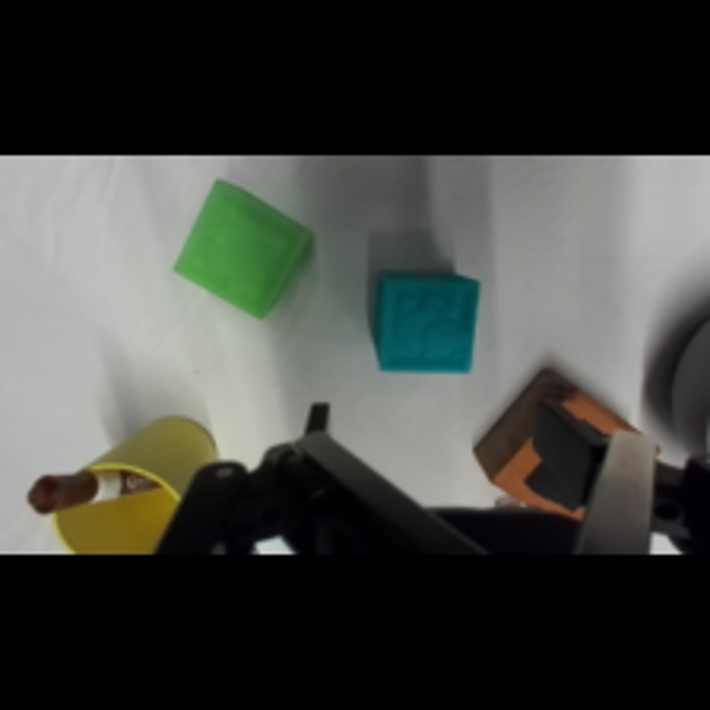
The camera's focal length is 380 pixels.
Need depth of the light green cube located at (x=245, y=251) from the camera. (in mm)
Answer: 210 mm
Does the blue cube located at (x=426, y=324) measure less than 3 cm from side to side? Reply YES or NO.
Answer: NO
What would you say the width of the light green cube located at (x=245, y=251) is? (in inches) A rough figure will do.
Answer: 2 in
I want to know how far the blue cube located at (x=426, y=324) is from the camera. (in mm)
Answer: 226 mm
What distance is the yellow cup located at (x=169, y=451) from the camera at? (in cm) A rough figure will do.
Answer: 24 cm
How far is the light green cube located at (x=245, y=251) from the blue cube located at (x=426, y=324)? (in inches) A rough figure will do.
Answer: 4 in
